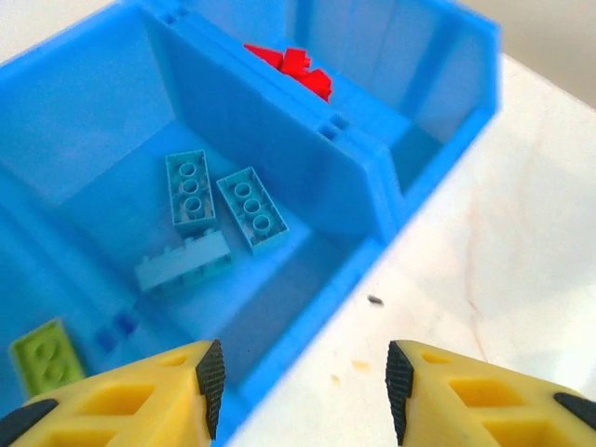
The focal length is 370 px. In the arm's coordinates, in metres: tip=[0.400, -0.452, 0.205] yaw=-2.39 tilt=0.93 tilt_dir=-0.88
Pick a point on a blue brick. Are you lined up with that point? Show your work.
Blue brick: pixel (201, 256)
Going straight down, the gripper lands at: (284, 394)
Offset right in the picture: about -0.059 m
Offset up in the picture: about 0.086 m
Picture right, in the arm's axes = (cos(yaw), sin(yaw)) = (cos(-2.39), sin(-2.39)) = (-0.731, -0.683)
Picture up, in the arm's axes = (-sin(yaw), cos(yaw)) = (0.683, -0.731)
Move = offset right * picture right + offset up * picture up = -0.059 * (-0.731, -0.683) + 0.086 * (0.683, -0.731) = (0.102, -0.023) m
Target = tip + move = (0.400, -0.452) + (0.102, -0.023) = (0.502, -0.475) m
Length of the move = sqrt(0.102^2 + (-0.023)^2) = 0.105 m
Lined up (within 0.02 m)? 0.105 >= 0.02, so no
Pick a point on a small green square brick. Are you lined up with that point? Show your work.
Small green square brick: pixel (44, 356)
Going straight down, the gripper lands at: (284, 394)
Offset right in the picture: about -0.155 m
Offset up in the picture: about 0.022 m
Picture right, in the arm's axes = (cos(yaw), sin(yaw)) = (cos(-2.39), sin(-2.39)) = (-0.731, -0.683)
Picture up, in the arm's axes = (-sin(yaw), cos(yaw)) = (0.683, -0.731)
Move = offset right * picture right + offset up * picture up = -0.155 * (-0.731, -0.683) + 0.022 * (0.683, -0.731) = (0.128, 0.090) m
Target = tip + move = (0.400, -0.452) + (0.128, 0.090) = (0.528, -0.362) m
Length of the move = sqrt(0.128^2 + 0.090^2) = 0.156 m
Lined up (within 0.02 m)? 0.156 >= 0.02, so no
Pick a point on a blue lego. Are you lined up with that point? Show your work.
Blue lego: pixel (262, 223)
Going straight down, the gripper lands at: (284, 394)
Offset right in the picture: about -0.019 m
Offset up in the picture: about 0.119 m
Picture right, in the arm's axes = (cos(yaw), sin(yaw)) = (cos(-2.39), sin(-2.39)) = (-0.731, -0.683)
Picture up, in the arm's axes = (-sin(yaw), cos(yaw)) = (0.683, -0.731)
Move = offset right * picture right + offset up * picture up = -0.019 * (-0.731, -0.683) + 0.119 * (0.683, -0.731) = (0.095, -0.074) m
Target = tip + move = (0.400, -0.452) + (0.095, -0.074) = (0.495, -0.526) m
Length of the move = sqrt(0.095^2 + (-0.074)^2) = 0.120 m
Lined up (within 0.02 m)? 0.120 >= 0.02, so no
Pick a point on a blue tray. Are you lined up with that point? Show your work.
Blue tray: pixel (152, 79)
Going straight down, the gripper lands at: (284, 394)
Offset right in the picture: about -0.106 m
Offset up in the picture: about 0.217 m
Picture right, in the arm's axes = (cos(yaw), sin(yaw)) = (cos(-2.39), sin(-2.39)) = (-0.731, -0.683)
Picture up, in the arm's axes = (-sin(yaw), cos(yaw)) = (0.683, -0.731)
Move = offset right * picture right + offset up * picture up = -0.106 * (-0.731, -0.683) + 0.217 * (0.683, -0.731) = (0.226, -0.086) m
Target = tip + move = (0.400, -0.452) + (0.226, -0.086) = (0.626, -0.538) m
Length of the move = sqrt(0.226^2 + (-0.086)^2) = 0.242 m
Lined up (within 0.02 m)? 0.242 >= 0.02, so no
